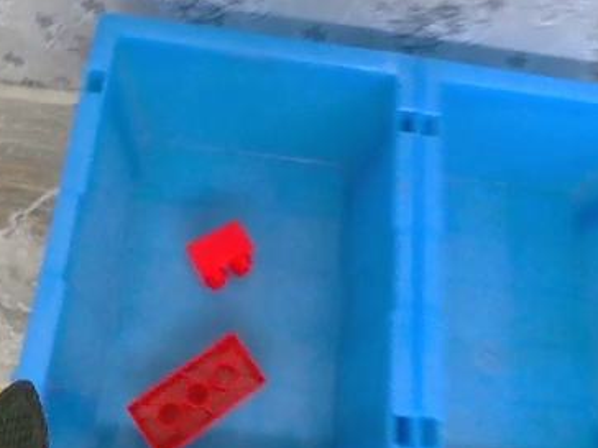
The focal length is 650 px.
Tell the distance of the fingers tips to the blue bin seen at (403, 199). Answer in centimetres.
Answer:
19.9 centimeters
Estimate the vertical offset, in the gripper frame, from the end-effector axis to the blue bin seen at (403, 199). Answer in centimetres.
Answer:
down 5.9 centimeters
